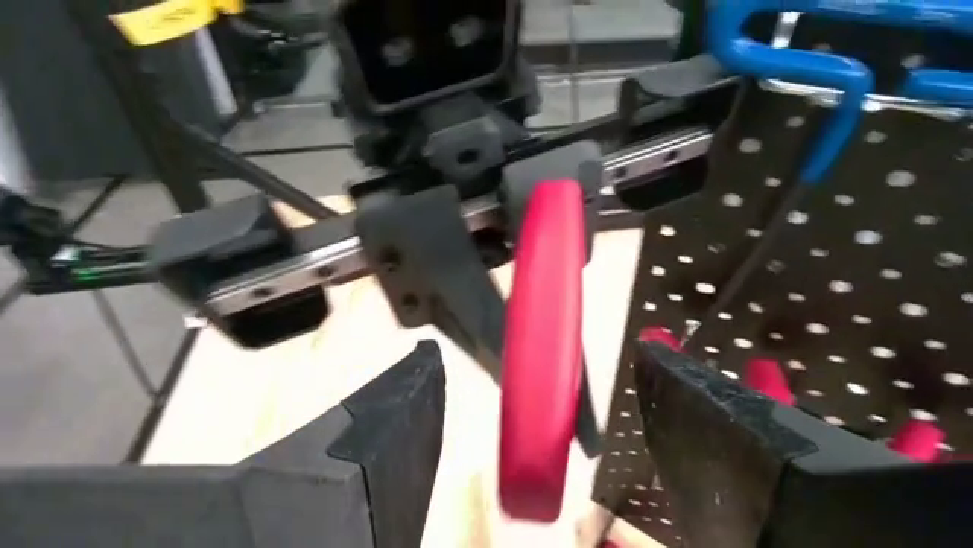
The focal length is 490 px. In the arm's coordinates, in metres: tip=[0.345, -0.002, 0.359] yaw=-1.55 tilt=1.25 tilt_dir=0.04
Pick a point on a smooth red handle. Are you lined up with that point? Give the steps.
Smooth red handle: at (541, 335)
Spot straight below the gripper: (543, 359)
Error right in the picture ≈ -0.001 m
Error up in the picture ≈ -0.008 m (as if seen from straight overhead; perspective puts the point's pixel above the landing spot)
Picture right, in the arm's axes = (cos(yaw), sin(yaw)) = (cos(-1.55), sin(-1.55)) = (0.021, -1.000)
Picture up, in the arm's axes = (-sin(yaw), cos(yaw)) = (1.000, 0.021)
Move = error right × picture right + error up × picture up = -0.001 × (0.021, -1.000) + (-0.008) × (1.000, 0.021) = (-0.008, 0.001) m
Goal = tip + move = (0.345, -0.002) + (-0.008, 0.001) = (0.337, -0.001) m
Length of the move = √((-0.008)² + 0.001²) = 0.008 m
Lined up (within 0.02 m)? 0.008 < 0.02, so yes
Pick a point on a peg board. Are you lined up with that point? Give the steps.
Peg board: at (853, 309)
Spot straight below the gripper: (543, 359)
Error right in the picture ≈ 0.138 m
Error up in the picture ≈ 0.078 m
Picture right, in the arm's axes = (cos(yaw), sin(yaw)) = (cos(-1.55), sin(-1.55)) = (0.021, -1.000)
Picture up, in the arm's axes = (-sin(yaw), cos(yaw)) = (1.000, 0.021)
Move = error right × picture right + error up × picture up = 0.138 × (0.021, -1.000) + 0.078 × (1.000, 0.021) = (0.081, -0.136) m
Goal = tip + move = (0.345, -0.002) + (0.081, -0.136) = (0.426, -0.138) m
Length of the move = √(0.081² + (-0.136)²) = 0.158 m
Lined up (within 0.02 m)? 0.158 ≥ 0.02, so no
